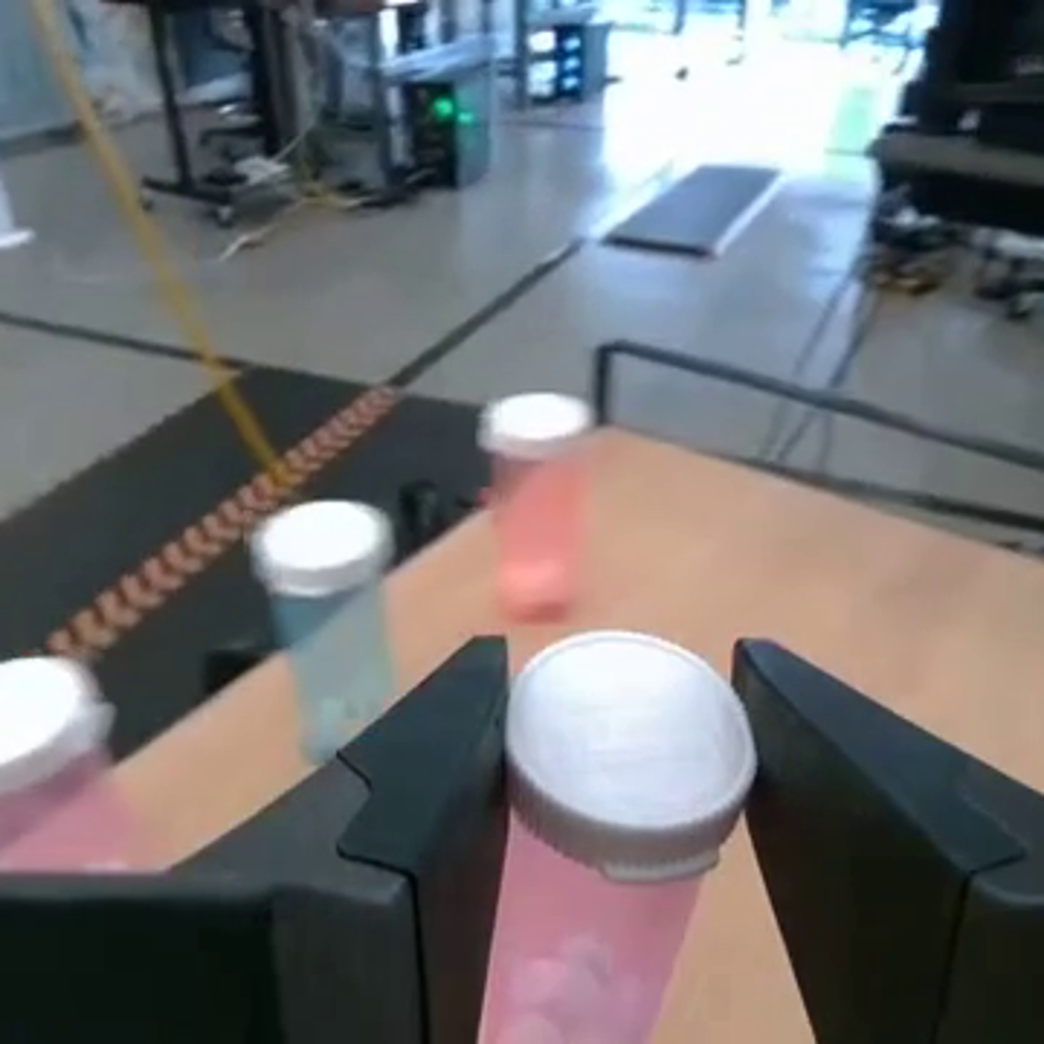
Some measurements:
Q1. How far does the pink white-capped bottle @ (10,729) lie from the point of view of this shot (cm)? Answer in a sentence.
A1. The camera sees the pink white-capped bottle @ (10,729) at a depth of 15.4cm.

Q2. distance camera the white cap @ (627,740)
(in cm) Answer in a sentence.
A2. The range from the camera to the white cap @ (627,740) is 9.2cm.

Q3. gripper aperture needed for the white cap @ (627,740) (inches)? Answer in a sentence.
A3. A gripper closing on the white cap @ (627,740) needs an opening of about 1.0in.

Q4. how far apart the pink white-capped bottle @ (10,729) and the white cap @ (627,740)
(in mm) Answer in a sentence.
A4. A string stretched from the pink white-capped bottle @ (10,729) to the white cap @ (627,740) would measure 114mm.

